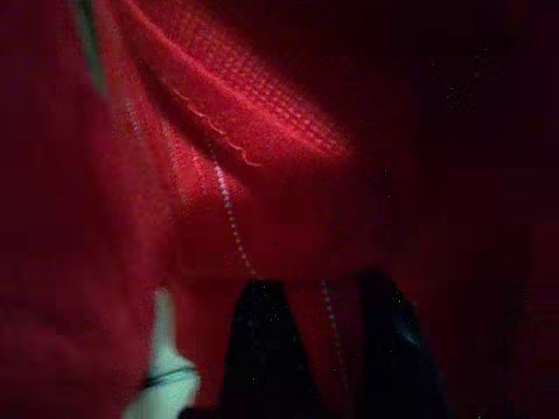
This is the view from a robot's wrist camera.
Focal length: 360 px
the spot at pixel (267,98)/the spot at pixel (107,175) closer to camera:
The spot at pixel (267,98).
